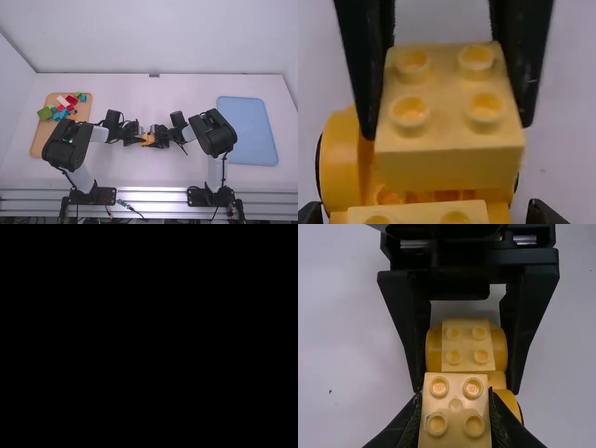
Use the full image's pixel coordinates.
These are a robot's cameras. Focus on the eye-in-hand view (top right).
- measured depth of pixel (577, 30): 6.7 in
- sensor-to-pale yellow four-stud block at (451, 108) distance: 3.0 in
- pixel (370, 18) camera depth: 2.7 in
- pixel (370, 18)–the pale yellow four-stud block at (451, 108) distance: 1.1 in
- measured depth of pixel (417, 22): 6.8 in
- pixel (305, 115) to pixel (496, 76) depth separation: 2.1 in
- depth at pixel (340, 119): 3.7 in
